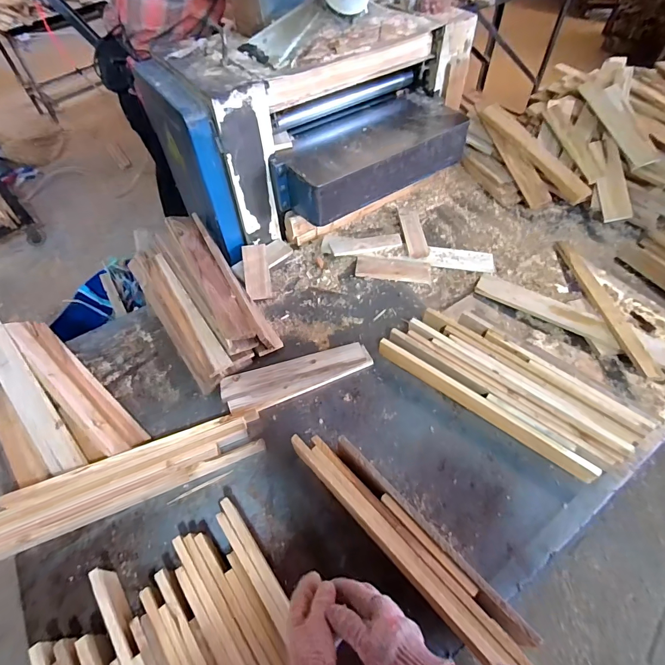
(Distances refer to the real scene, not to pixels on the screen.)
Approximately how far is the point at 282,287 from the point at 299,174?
0.294 meters

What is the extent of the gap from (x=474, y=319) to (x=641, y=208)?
77.1 centimetres

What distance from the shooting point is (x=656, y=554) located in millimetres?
1189

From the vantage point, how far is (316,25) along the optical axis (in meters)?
0.884

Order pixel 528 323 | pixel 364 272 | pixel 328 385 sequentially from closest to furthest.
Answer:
1. pixel 328 385
2. pixel 528 323
3. pixel 364 272

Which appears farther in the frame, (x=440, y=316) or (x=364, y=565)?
(x=440, y=316)

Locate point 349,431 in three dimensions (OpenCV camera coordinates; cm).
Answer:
(3.7, 21.3, 82.6)

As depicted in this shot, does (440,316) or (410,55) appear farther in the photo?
(410,55)

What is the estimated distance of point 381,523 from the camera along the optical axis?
0.647 metres

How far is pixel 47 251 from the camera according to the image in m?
2.153

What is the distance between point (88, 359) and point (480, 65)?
2.624m

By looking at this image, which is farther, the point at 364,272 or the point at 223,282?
the point at 364,272

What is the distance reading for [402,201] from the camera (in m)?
1.261

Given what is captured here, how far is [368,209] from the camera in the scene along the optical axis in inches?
48.88

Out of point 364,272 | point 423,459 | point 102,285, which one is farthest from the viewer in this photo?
point 102,285

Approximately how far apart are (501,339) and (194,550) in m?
0.743

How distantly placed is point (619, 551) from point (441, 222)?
1.160 meters

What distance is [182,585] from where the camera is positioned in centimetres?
61.6

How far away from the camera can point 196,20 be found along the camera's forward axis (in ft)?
3.801

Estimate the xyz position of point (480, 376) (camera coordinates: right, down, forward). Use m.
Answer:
(0.316, 0.094, 0.825)

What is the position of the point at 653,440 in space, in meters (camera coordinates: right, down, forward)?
(0.616, 0.207, 0.738)

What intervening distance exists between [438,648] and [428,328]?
0.591 m

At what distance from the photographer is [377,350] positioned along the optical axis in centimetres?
93.6
